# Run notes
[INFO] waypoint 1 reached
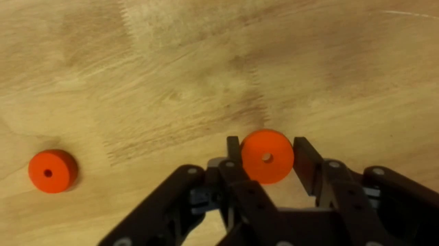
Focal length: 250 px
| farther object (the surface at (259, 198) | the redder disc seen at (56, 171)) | the redder disc seen at (56, 171) |
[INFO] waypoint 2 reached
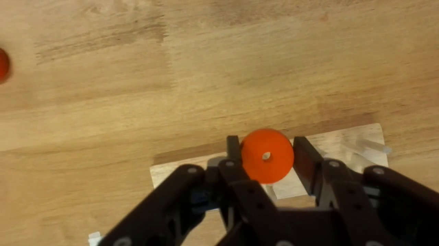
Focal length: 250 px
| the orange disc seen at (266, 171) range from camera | 16.3 cm |
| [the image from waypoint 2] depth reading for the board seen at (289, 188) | 23.4 cm |
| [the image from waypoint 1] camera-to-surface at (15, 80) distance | 20.2 cm |
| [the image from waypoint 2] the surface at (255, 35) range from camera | 23.5 cm |
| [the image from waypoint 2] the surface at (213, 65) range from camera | 24.0 cm |
